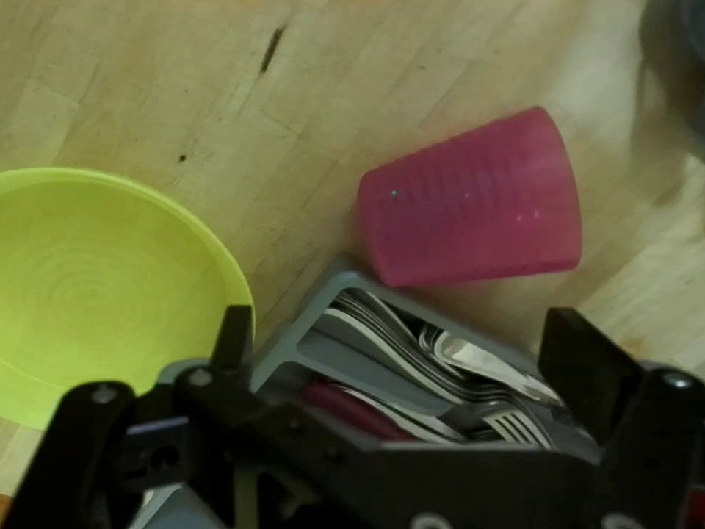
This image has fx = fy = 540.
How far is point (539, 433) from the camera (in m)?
0.357
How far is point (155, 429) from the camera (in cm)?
11.0
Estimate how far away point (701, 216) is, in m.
0.302
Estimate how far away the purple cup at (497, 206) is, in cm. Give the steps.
Physical span ~ 8.6 cm
Edges: (366, 250), (575, 181)
Span in pixels = sqrt((575 - 366)**2 + (250 - 181)**2) = 220 px
Depth = focal length * physical span / span in pixels = 540 * 8.6 / 220 = 21.1 cm
